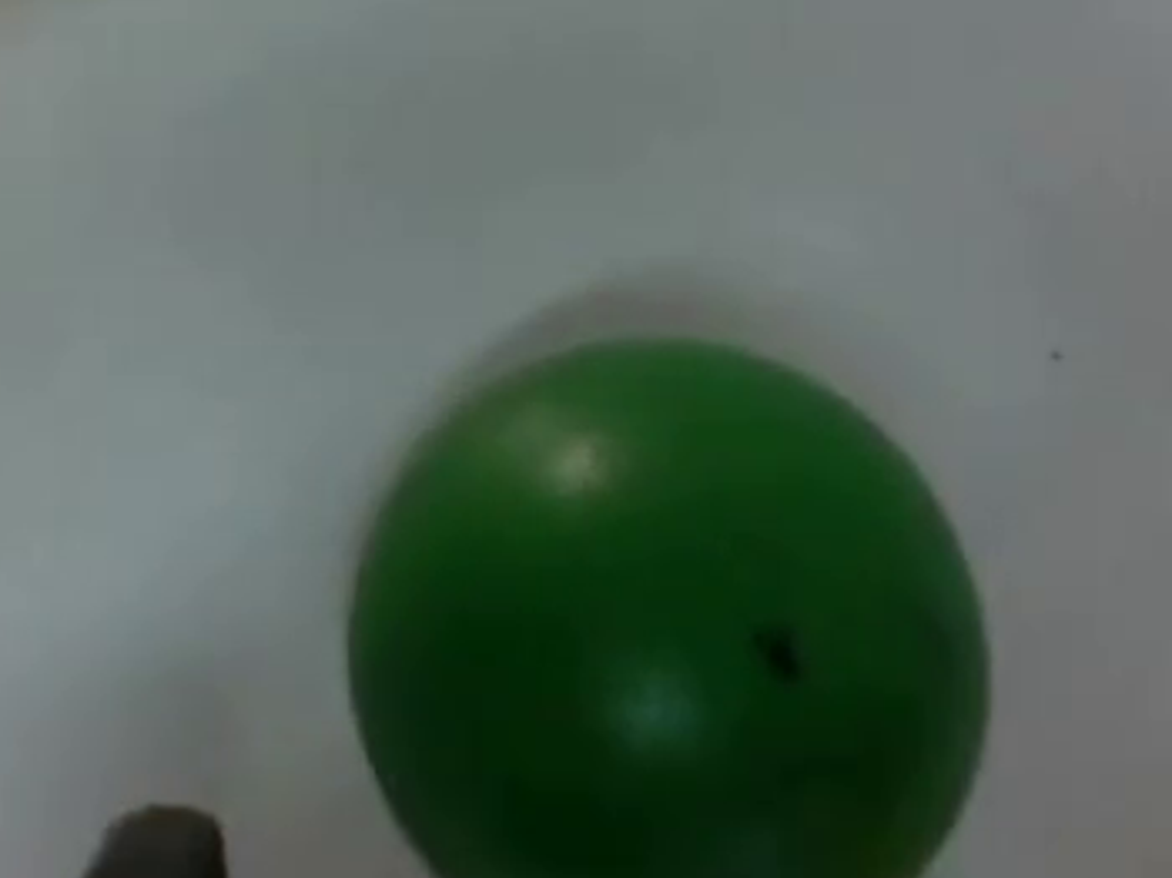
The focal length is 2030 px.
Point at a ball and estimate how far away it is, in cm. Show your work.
Position in the image: (674, 658)
Edges: (349, 663), (986, 663)
Span in the image = 986 - 349 = 637 px
Actual span: about 4.1 cm
Distance from the camera = focal length * actual span / span in the image = 2030 * 4.1 / 637 = 13.1 cm
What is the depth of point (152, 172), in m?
0.166
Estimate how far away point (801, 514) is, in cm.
12.7
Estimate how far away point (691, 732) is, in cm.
12.2
